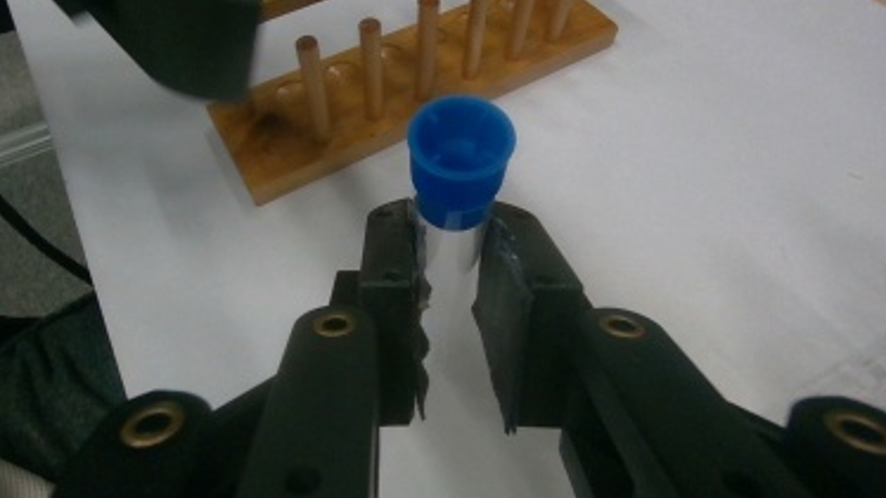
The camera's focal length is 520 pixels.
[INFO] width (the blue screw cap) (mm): 12
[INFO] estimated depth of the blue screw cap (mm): 68
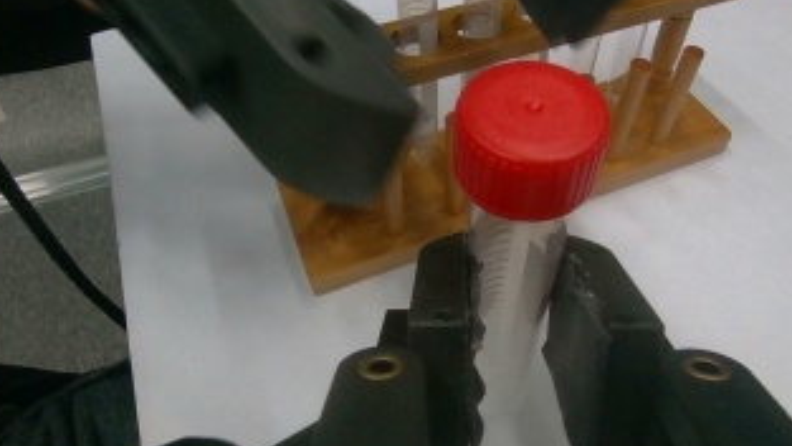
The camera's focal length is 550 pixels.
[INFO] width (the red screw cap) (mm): 16
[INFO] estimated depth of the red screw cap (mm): 55
